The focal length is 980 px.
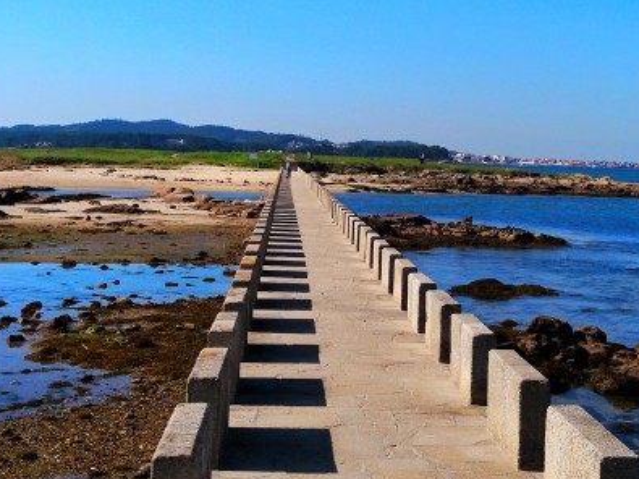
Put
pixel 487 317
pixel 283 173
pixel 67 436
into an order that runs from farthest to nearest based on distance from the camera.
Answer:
pixel 283 173 → pixel 487 317 → pixel 67 436

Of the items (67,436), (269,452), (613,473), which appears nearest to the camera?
(613,473)

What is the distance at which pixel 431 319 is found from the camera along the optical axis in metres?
11.0

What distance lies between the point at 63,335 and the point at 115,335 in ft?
2.60

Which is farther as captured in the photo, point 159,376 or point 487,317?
point 487,317

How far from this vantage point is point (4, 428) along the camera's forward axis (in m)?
11.0

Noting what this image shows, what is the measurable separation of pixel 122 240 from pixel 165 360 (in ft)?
63.3

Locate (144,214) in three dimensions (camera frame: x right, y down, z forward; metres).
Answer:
(-7.31, -1.09, 42.58)

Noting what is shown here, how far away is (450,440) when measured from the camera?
303 inches

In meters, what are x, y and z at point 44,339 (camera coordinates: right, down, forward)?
(-4.23, 1.53, 15.93)

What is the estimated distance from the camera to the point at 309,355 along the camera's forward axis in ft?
35.4

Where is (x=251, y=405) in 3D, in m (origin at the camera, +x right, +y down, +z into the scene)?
(-0.58, 1.44, 8.76)

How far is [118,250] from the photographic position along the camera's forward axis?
30.2m

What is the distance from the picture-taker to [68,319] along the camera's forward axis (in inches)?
683

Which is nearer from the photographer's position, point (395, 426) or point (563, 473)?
point (563, 473)

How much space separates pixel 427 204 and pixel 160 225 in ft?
103

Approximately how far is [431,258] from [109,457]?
23055 millimetres

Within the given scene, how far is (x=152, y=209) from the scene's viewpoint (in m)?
45.1

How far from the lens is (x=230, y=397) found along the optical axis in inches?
335

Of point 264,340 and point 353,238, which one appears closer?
point 264,340

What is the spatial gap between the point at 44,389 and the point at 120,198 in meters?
42.1

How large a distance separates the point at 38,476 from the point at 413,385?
11.4 feet

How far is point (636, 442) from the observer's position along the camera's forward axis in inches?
435
